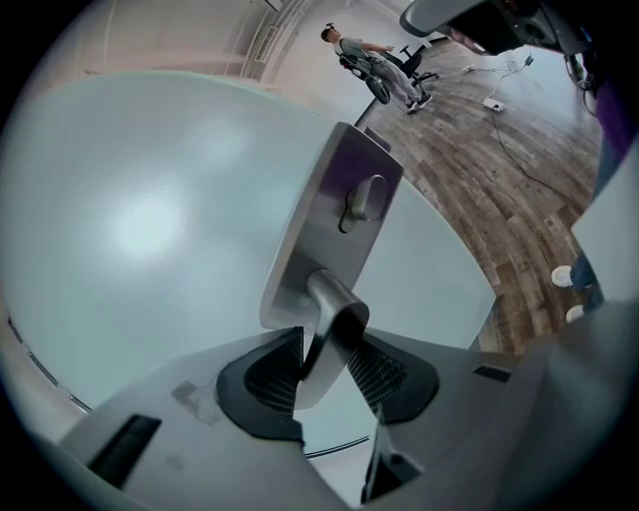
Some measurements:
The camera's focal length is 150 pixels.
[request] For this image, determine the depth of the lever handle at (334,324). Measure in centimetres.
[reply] 7.0
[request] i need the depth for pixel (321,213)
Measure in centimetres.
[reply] 10.1
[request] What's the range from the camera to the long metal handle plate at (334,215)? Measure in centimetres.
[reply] 10.4
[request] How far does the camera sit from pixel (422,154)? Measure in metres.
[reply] 1.264
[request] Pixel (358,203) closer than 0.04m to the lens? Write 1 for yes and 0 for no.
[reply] 0
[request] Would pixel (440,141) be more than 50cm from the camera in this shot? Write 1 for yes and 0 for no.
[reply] 1
